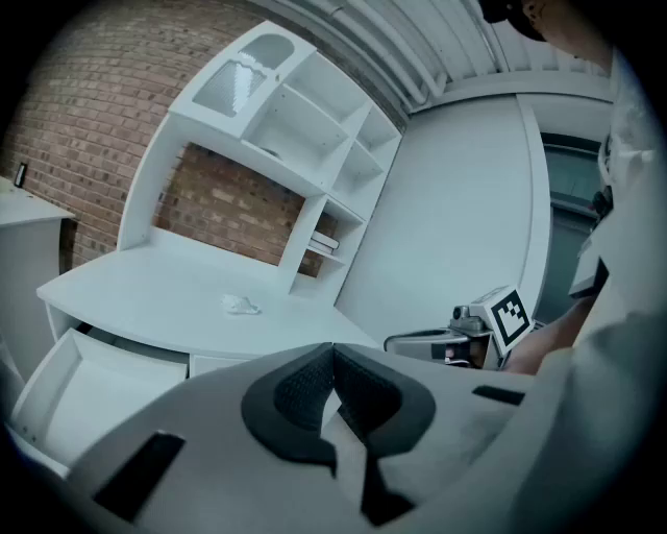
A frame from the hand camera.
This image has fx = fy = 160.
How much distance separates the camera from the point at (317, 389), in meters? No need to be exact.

0.08 m.

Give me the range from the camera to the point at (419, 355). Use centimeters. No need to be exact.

16 cm.

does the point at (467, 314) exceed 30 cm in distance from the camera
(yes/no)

No.

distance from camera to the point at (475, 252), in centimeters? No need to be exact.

65 cm.

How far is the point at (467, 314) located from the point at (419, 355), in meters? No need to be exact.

0.10 m.

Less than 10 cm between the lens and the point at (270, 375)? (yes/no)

Yes.

